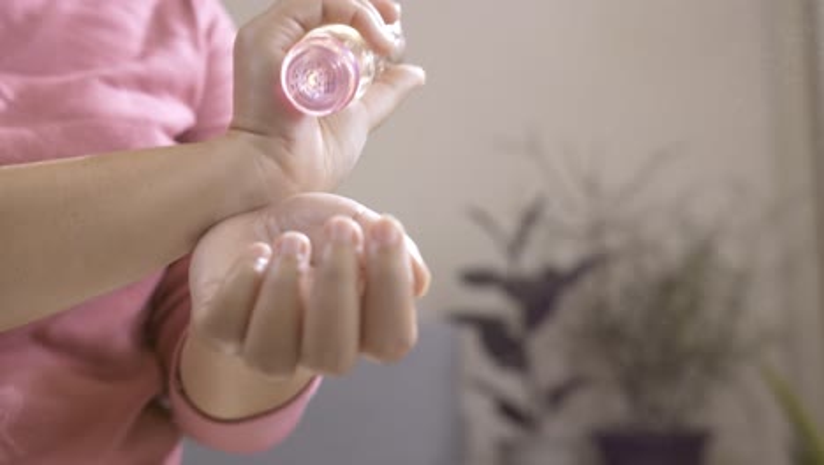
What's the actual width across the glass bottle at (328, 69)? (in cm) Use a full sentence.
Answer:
The glass bottle at (328, 69) is approximately 3.6 cm in width.
